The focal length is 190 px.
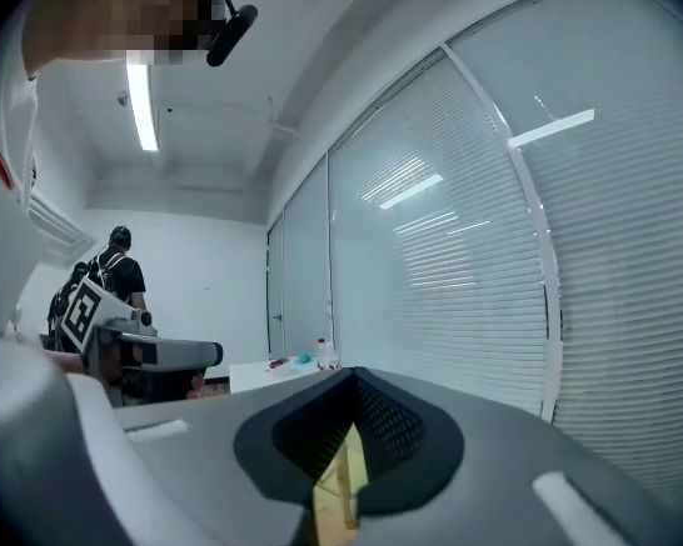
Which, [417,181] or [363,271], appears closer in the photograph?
[417,181]

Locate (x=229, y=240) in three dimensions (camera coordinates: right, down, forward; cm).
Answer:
(-177.4, -51.2, 277.5)

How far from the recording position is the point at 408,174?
74.0 cm

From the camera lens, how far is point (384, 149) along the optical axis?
87.0cm

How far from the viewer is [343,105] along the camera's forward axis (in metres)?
1.21

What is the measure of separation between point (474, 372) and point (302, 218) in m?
1.71

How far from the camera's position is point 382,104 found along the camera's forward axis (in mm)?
891

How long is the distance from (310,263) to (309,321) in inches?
18.51

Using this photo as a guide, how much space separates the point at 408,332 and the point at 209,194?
3.51 meters

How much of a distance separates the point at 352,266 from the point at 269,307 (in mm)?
2110

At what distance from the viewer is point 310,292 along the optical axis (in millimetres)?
1480

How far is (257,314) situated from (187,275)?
3.979 ft

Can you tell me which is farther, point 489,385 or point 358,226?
point 358,226

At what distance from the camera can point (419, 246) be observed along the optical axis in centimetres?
69.1

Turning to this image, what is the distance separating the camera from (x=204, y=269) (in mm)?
2548

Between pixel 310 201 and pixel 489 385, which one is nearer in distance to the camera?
pixel 489 385

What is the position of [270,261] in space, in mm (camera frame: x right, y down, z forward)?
(-1048, -167, 2735)

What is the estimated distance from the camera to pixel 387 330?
81.0 cm

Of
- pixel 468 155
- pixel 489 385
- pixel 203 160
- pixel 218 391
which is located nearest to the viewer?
pixel 489 385

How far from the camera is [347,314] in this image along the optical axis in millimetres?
1070

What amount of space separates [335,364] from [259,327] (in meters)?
2.39

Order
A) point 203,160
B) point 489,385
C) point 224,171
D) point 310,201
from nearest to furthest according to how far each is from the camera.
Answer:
point 489,385 → point 310,201 → point 203,160 → point 224,171

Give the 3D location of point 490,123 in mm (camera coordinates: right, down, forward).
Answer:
(495, -522, 424)
